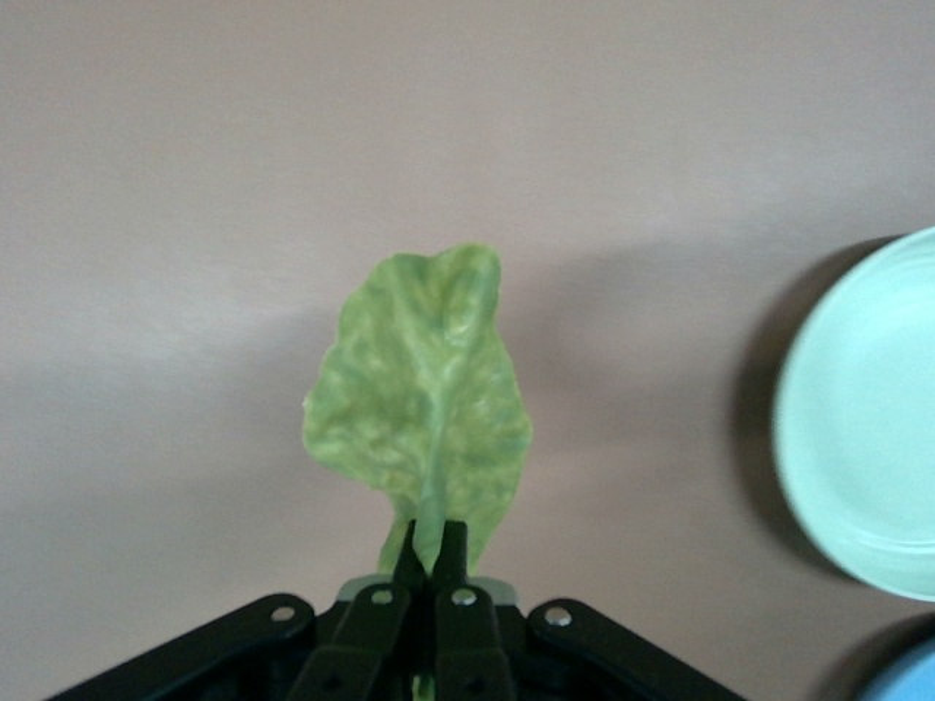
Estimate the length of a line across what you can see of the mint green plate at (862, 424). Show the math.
Actual size ≈ 16.3 cm
Edge pixels: (853, 267), (853, 576)
Size in the image = 576 − 267 = 309 px
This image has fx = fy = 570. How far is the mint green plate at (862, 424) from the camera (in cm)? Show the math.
Distance = focal length × actual size ÷ size in the image = 570 × 16.3 ÷ 309 = 30.1 cm
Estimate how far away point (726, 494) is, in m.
0.318
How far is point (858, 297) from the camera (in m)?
0.292
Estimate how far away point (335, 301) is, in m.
0.301
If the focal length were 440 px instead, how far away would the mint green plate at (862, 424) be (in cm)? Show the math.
Distance = focal length × actual size ÷ size in the image = 440 × 16.3 ÷ 309 = 23.2 cm
